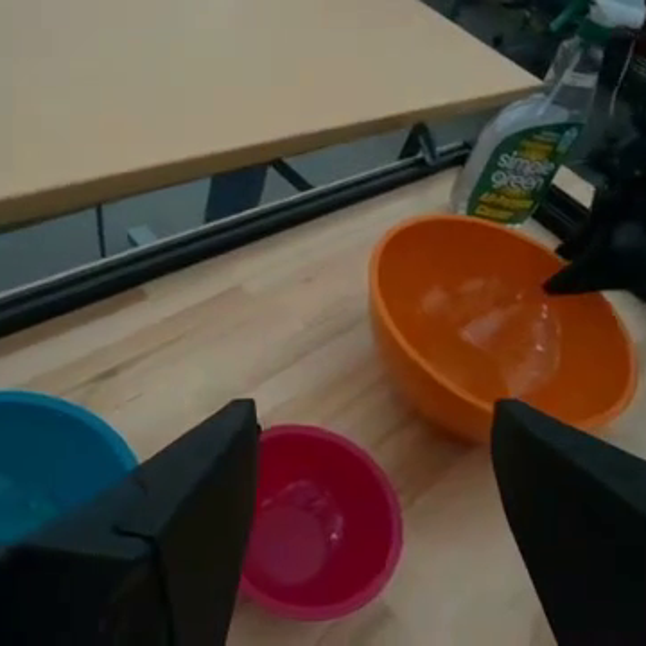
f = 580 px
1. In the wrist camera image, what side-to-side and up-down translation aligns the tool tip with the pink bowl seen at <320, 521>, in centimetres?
1.9 left and 19.5 down
